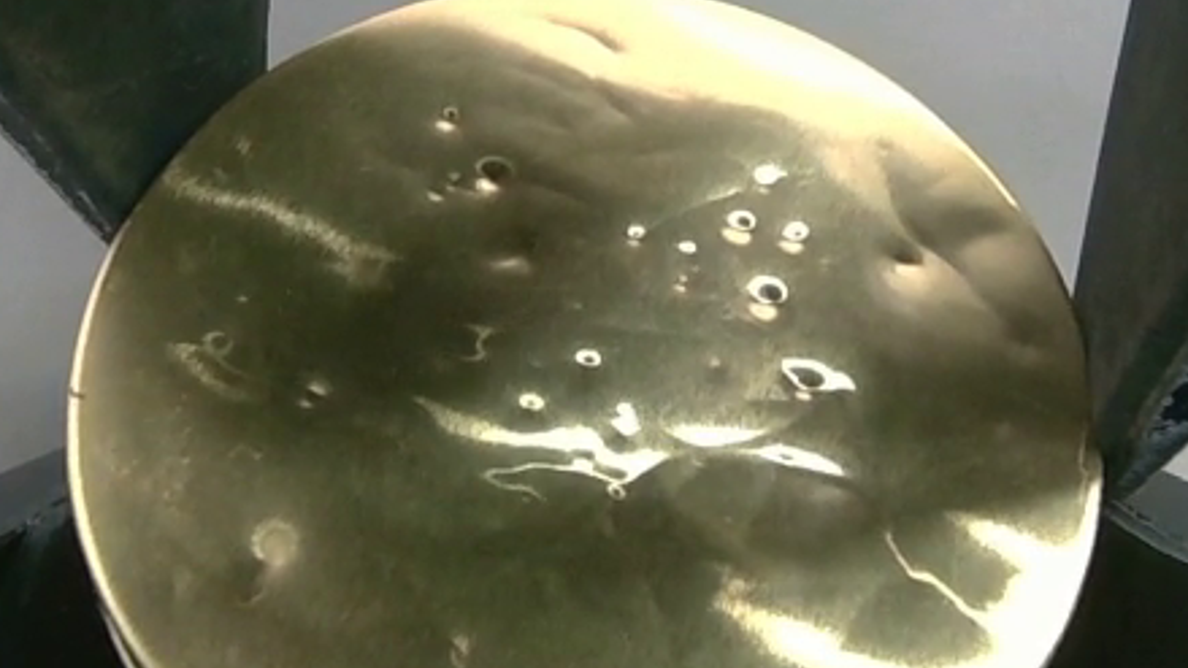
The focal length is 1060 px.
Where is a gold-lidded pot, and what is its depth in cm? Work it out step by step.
Location: (585, 474)
Edge pixels: (71, 438), (1086, 438)
Span in pixels = 1086 - 71 = 1015 px
Physical span ≈ 7.5 cm
Depth = focal length · physical span / span in pixels = 1060 · 7.5 / 1015 = 7.8 cm
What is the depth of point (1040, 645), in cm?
7.1
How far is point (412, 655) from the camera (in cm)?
6.9
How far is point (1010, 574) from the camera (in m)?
0.073
